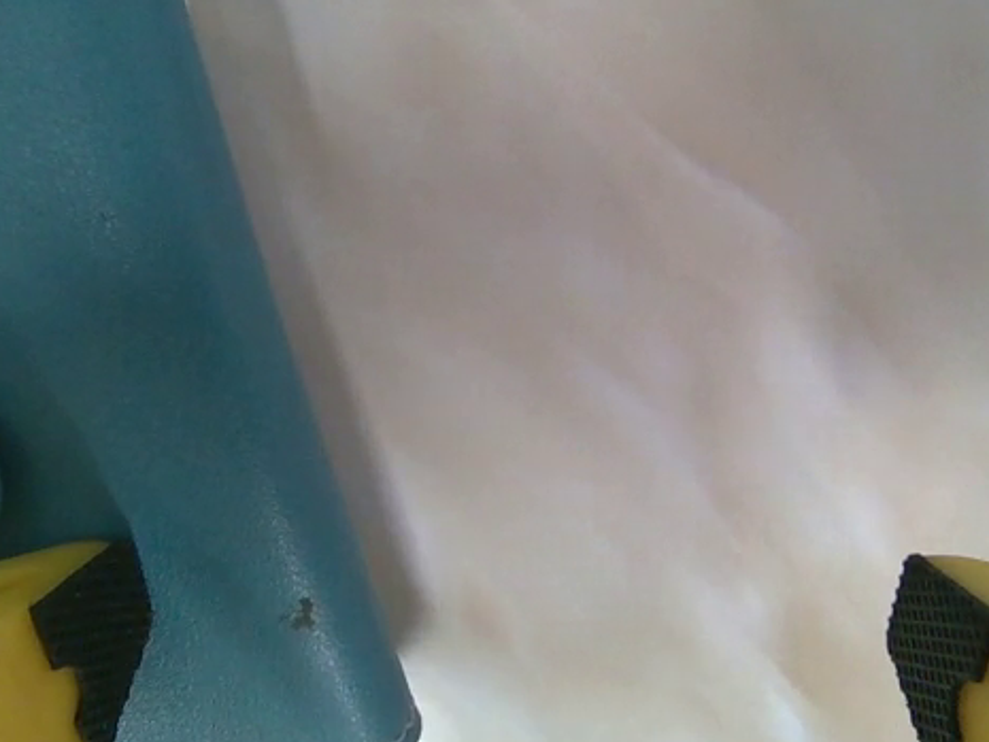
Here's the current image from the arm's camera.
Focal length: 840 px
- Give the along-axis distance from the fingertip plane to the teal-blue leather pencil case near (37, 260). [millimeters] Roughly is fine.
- 9 mm
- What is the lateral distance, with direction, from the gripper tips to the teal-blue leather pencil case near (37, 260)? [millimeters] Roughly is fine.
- left 50 mm
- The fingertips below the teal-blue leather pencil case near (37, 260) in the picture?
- yes
